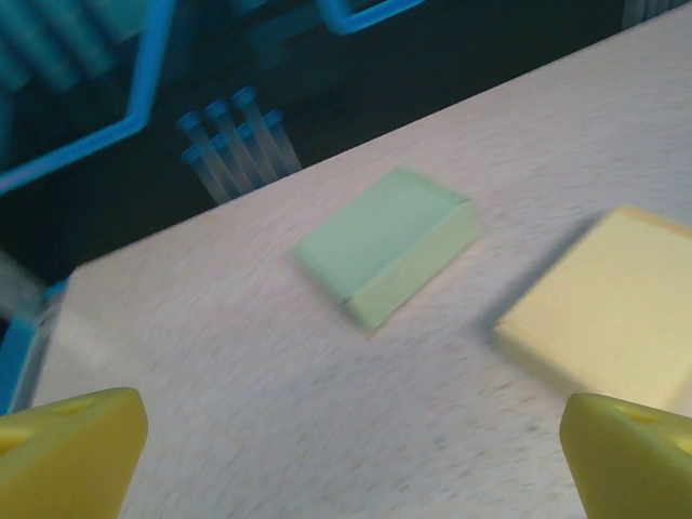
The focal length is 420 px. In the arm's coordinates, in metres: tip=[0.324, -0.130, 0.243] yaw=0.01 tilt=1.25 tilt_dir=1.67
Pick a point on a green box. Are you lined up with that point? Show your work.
Green box: at (402, 231)
Where the gripper would land if lowered straight down: below the image
Gap right in the image ≈ -0.003 m
Gap up in the image ≈ 0.252 m
Image right, in the arm's axes = (cos(yaw), sin(yaw)) = (cos(0.01), sin(0.01)) = (1.000, 0.010)
Image up, in the arm's axes = (-sin(yaw), cos(yaw)) = (-0.010, 1.000)
Move = gap right * image right + gap up * image up = -0.003 * (1.000, 0.010) + 0.252 * (-0.010, 1.000) = (-0.006, 0.252) m
New position = tip + move = (0.324, -0.130) + (-0.006, 0.252) = (0.318, 0.122) m
Length of the move = sqrt((-0.006)^2 + 0.252^2) = 0.252 m
Lined up (within 0.02 m)? 0.252 >= 0.02, so no
